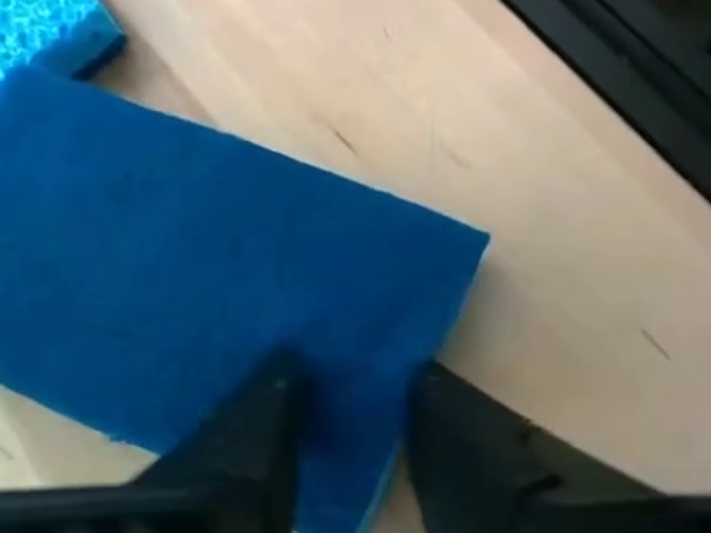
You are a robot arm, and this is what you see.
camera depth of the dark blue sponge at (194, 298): 9.5 cm.
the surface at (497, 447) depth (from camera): 7.0 cm.
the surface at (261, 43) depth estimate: 12.6 cm.
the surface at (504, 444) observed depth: 7.0 cm.
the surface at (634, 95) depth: 12.0 cm.
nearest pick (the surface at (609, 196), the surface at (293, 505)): The surface at (293, 505).
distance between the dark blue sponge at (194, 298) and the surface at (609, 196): 8.2 cm.
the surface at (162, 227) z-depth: 9.7 cm.
